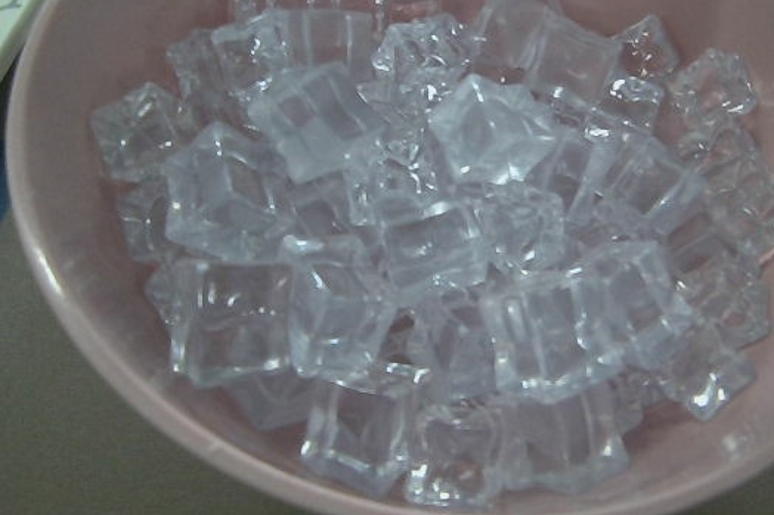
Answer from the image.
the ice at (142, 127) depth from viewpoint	16.6 cm
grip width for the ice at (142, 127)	2.3 cm
